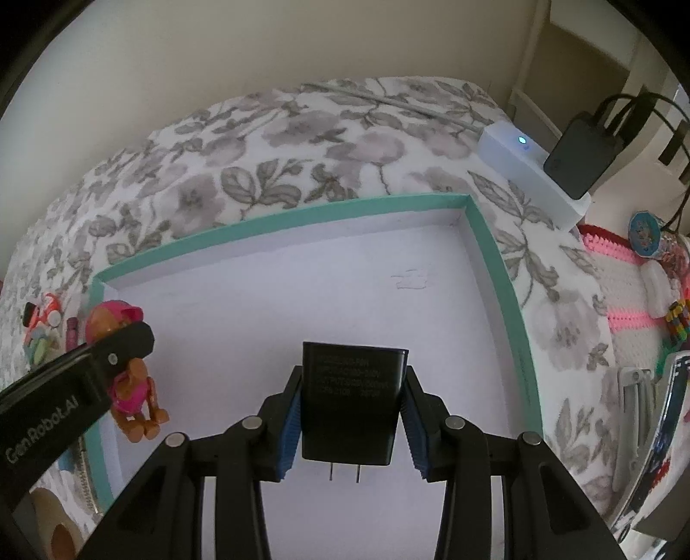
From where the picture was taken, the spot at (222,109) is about 0.249 metres away.
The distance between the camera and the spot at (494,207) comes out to 0.177 metres.
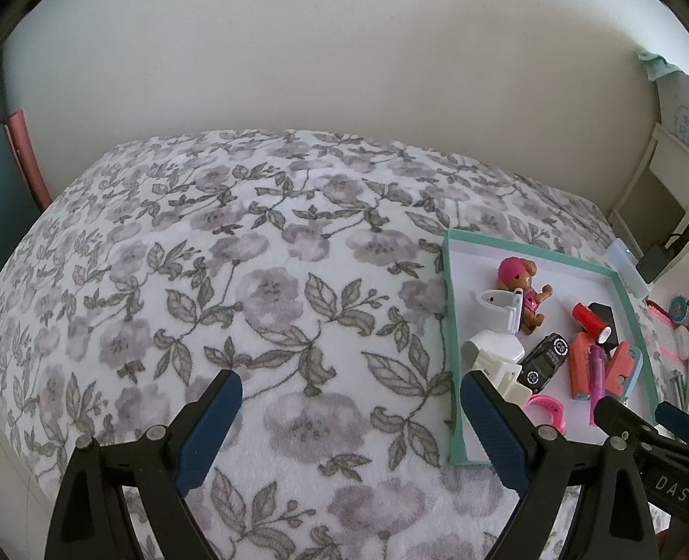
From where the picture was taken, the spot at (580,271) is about 0.292 metres away.
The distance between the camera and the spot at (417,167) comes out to 0.430 metres.
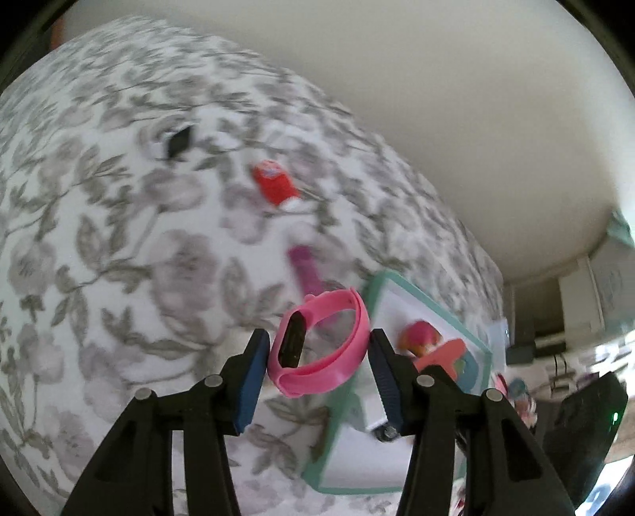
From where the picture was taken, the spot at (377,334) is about 0.109 metres away.
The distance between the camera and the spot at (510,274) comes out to 0.545 metres.
